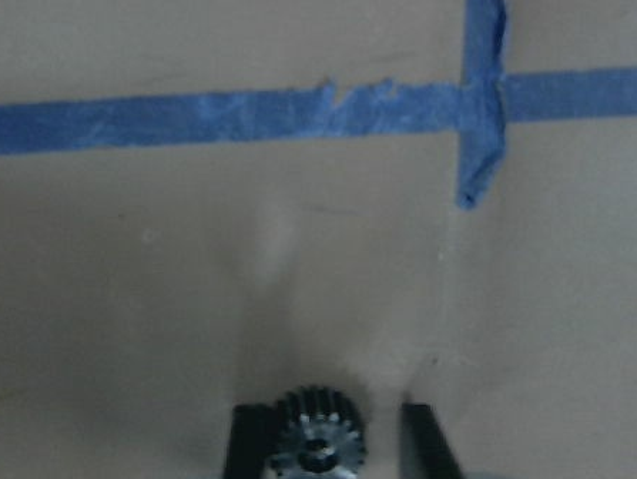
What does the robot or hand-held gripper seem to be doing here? Picking up or placing a small part
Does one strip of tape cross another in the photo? Yes, a short upright strip crosses the long horizontal one.
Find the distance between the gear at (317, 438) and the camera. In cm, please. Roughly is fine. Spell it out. fifteen centimetres
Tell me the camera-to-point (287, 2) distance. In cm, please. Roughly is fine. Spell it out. twelve centimetres
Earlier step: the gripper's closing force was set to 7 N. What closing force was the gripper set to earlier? 7 N
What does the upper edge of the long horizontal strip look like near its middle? Torn and ragged
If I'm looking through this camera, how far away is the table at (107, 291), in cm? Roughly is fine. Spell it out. fourteen centimetres
